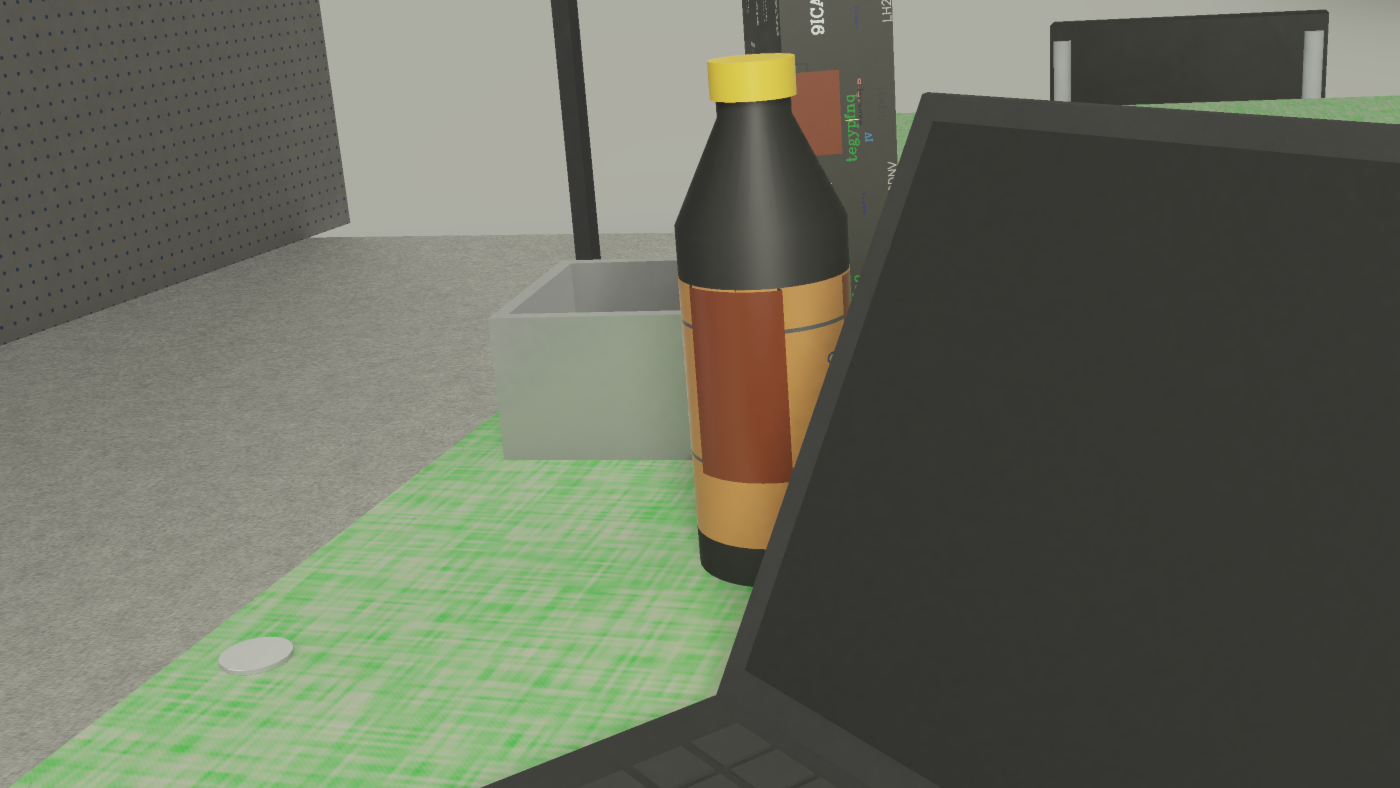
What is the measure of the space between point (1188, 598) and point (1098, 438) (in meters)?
0.047

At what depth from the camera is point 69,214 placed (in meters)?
4.764

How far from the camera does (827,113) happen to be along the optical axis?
78.9 cm

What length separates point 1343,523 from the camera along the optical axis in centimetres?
31.5

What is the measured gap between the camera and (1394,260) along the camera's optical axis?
0.321 metres

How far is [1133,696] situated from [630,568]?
262 mm

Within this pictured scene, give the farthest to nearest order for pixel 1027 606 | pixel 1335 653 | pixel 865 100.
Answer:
pixel 865 100 > pixel 1027 606 > pixel 1335 653

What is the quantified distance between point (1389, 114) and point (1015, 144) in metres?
1.264

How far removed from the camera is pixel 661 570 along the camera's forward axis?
57.0 centimetres

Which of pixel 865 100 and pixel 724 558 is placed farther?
pixel 865 100

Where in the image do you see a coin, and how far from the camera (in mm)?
(256, 656), 520 mm

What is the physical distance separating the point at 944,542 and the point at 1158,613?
6.8cm

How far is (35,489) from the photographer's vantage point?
3.252 m

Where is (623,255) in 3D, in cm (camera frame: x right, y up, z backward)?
(-25.7, 46.5, -514.1)

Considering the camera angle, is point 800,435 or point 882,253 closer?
point 882,253

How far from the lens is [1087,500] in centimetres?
36.6

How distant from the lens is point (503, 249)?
5.390 metres

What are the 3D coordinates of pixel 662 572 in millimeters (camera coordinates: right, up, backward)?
(-14, -66, -568)
